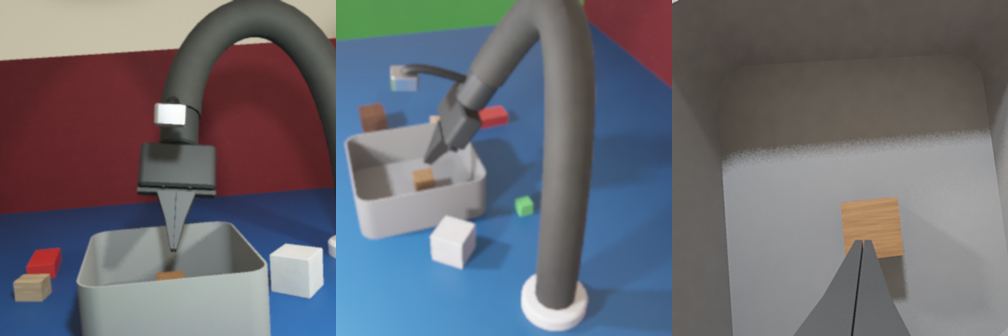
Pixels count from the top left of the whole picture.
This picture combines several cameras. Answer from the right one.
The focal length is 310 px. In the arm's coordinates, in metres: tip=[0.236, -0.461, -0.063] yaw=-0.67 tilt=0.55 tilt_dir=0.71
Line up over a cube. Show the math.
Cube: at (873, 225)
Where the gripper would land: (861, 241)
Gap right in the picture ≈ 0.008 m
Gap up in the picture ≈ 0.010 m
Picture right, in the arm's axes = (cos(yaw), sin(yaw)) = (cos(-0.67), sin(-0.67)) = (0.784, -0.621)
Picture up, in the arm's axes = (-sin(yaw), cos(yaw)) = (0.621, 0.784)
Move = gap right × picture right + gap up × picture up = 0.008 × (0.784, -0.621) + 0.010 × (0.621, 0.784) = (0.012, 0.003) m
Goal = tip + move = (0.236, -0.461) + (0.012, 0.003) = (0.248, -0.458) m
Length of the move = √(0.012² + 0.003²) = 0.012 m
Lined up before moving (within 0.02 m)? 0.012 < 0.02, so yes
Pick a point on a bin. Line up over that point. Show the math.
Bin: at (866, 130)
Where the gripper would land: (861, 241)
Gap right in the picture ≈ 0.005 m
Gap up in the picture ≈ 0.072 m
Picture right, in the arm's axes = (cos(yaw), sin(yaw)) = (cos(-0.67), sin(-0.67)) = (0.784, -0.621)
Picture up, in the arm's axes = (-sin(yaw), cos(yaw)) = (0.621, 0.784)
Move = gap right × picture right + gap up × picture up = 0.005 × (0.784, -0.621) + 0.072 × (0.621, 0.784) = (0.049, 0.053) m
Goal = tip + move = (0.236, -0.461) + (0.049, 0.053) = (0.285, -0.408) m
Length of the move = √(0.049² + 0.053²) = 0.072 m
Lined up before moving (within 0.02 m)? 0.072 ≥ 0.02, so no
